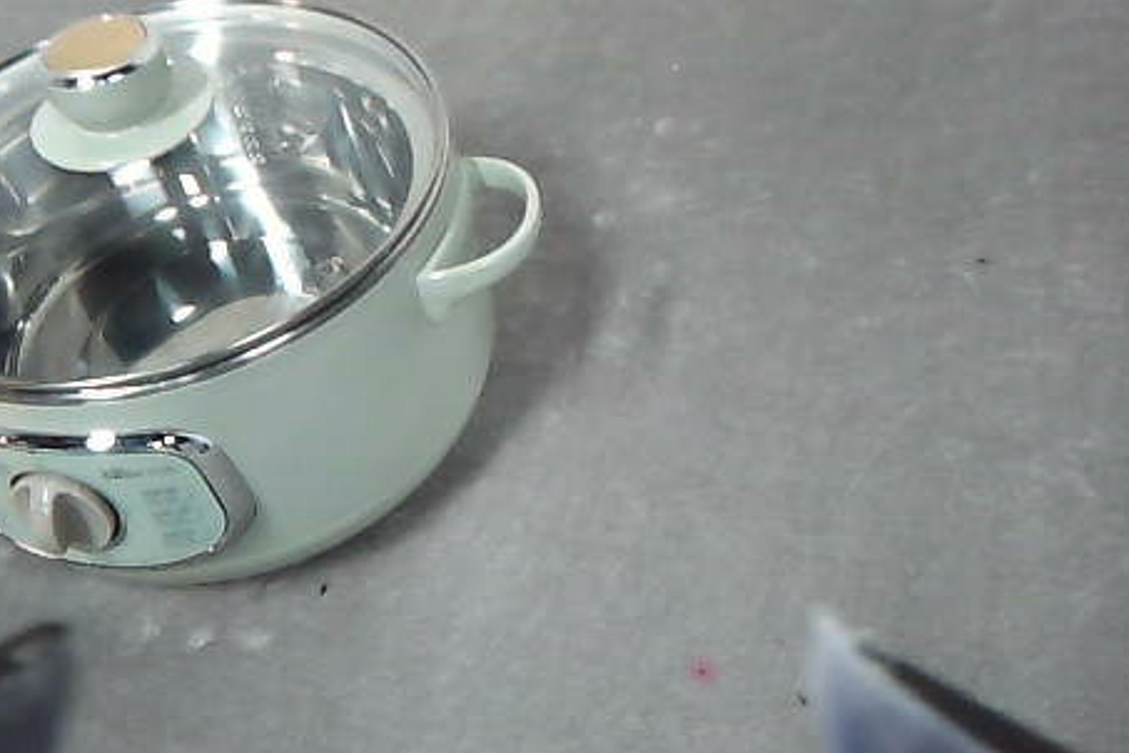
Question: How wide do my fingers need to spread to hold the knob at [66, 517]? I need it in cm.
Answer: 3.7

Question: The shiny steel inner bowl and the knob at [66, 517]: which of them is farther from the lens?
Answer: shiny steel inner bowl

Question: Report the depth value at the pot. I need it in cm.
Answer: 55.9

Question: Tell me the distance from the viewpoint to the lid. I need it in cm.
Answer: 53.0

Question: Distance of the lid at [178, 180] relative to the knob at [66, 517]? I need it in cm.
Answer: 19.6

